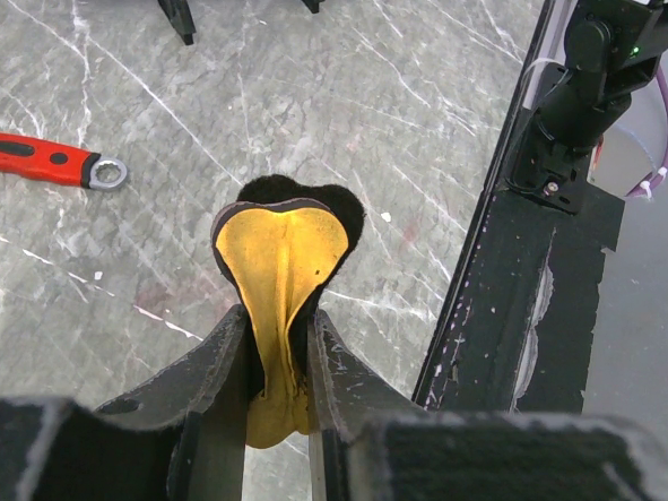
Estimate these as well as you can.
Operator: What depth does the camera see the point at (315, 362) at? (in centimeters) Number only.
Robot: 10.0
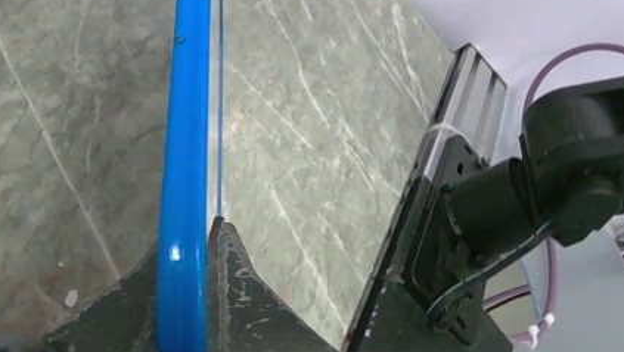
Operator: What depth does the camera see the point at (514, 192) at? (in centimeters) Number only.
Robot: 46.2
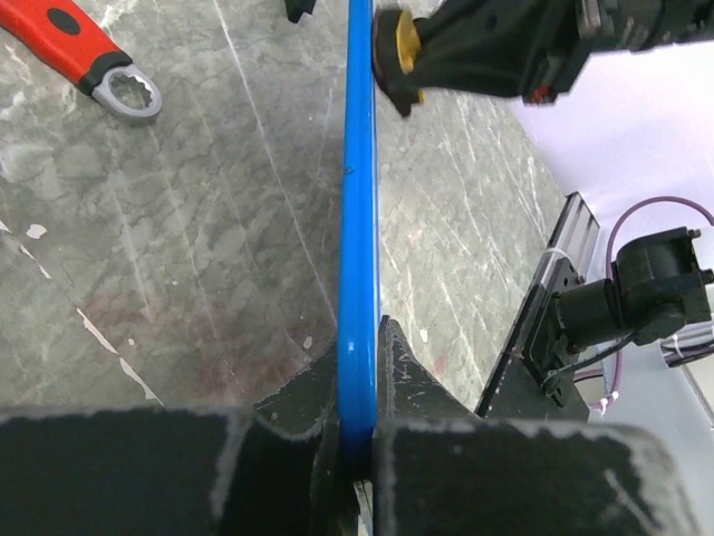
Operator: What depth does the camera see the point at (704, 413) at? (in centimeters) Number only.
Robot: 77.1
